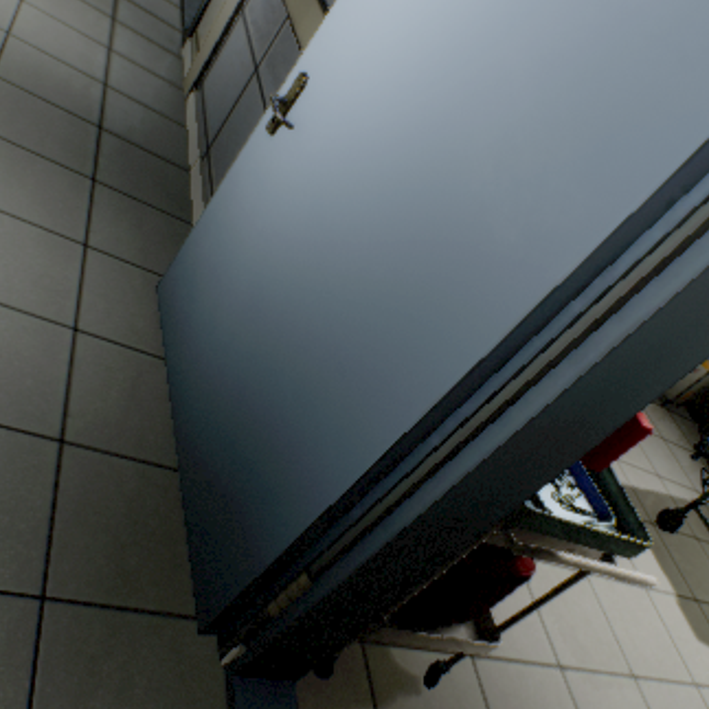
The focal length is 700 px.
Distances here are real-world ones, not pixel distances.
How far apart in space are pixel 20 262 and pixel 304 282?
1193 millimetres

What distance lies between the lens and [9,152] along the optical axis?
9.46 ft

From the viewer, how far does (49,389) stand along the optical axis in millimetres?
2166

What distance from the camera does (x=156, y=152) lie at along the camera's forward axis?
144 inches

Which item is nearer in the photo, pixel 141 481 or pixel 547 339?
pixel 547 339

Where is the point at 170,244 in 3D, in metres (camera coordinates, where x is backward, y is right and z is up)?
(-3.13, -0.82, 0.48)

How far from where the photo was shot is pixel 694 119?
3.64ft

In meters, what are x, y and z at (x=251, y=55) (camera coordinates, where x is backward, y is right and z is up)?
(-3.57, -0.52, 1.50)

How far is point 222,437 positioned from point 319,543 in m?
0.53

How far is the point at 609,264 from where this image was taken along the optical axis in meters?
1.23

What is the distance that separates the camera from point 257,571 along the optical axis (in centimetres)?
172

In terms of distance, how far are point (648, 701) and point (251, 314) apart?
2.39 metres

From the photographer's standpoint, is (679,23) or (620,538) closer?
(679,23)

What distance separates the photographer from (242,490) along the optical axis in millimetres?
1880

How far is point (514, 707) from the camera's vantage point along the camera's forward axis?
245 centimetres

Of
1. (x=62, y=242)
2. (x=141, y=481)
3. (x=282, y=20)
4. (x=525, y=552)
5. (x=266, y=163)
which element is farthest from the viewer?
(x=282, y=20)

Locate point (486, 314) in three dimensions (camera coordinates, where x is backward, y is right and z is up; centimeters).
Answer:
(-135, 25, 7)

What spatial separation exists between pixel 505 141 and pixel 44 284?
1.75m

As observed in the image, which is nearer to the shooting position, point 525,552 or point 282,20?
point 525,552

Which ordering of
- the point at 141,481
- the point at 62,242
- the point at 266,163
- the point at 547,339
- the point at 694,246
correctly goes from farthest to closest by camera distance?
the point at 62,242 > the point at 266,163 > the point at 141,481 > the point at 547,339 > the point at 694,246

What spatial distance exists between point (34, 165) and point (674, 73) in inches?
101

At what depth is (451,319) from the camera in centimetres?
142

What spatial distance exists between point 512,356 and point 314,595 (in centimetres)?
77
